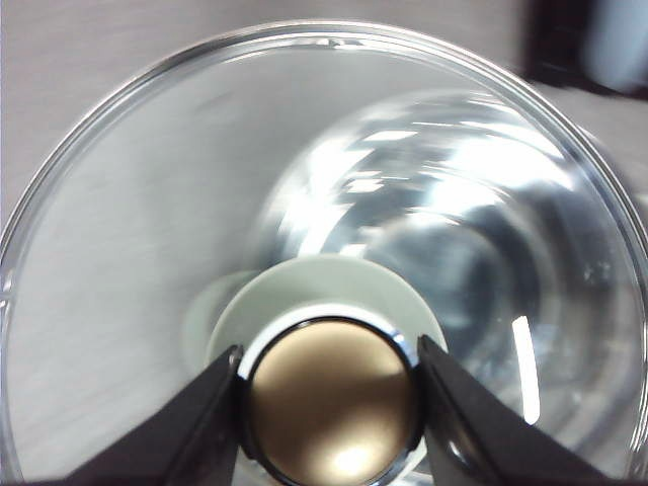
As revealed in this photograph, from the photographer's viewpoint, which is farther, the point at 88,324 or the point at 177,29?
the point at 177,29

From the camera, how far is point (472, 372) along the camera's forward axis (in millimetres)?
348

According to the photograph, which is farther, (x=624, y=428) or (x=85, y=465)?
(x=624, y=428)

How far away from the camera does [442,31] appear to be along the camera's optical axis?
1.435ft

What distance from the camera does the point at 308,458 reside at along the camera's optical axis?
0.08m

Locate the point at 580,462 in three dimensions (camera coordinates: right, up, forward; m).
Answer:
(0.031, -0.028, 0.059)

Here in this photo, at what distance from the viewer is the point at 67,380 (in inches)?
14.87

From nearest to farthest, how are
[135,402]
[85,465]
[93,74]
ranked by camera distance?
[85,465] < [135,402] < [93,74]

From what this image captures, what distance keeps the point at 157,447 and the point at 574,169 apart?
6.59 inches

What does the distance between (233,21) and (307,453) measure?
0.44 m

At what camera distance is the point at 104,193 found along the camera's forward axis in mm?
403

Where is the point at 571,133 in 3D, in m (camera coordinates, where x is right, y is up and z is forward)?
(0.085, 0.039, 0.167)

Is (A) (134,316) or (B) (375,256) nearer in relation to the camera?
(B) (375,256)

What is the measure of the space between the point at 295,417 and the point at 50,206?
0.420 ft

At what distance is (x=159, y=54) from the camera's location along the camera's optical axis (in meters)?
0.43

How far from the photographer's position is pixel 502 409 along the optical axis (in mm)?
75

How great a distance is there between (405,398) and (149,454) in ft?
0.17

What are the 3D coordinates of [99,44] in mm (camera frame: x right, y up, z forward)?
(-218, 183, 425)

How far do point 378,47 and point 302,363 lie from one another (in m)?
0.12

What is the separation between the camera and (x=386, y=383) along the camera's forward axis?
97 mm

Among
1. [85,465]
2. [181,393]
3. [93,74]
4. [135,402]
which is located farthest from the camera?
[93,74]

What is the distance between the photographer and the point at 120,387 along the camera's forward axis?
37.8cm

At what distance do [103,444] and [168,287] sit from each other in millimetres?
134
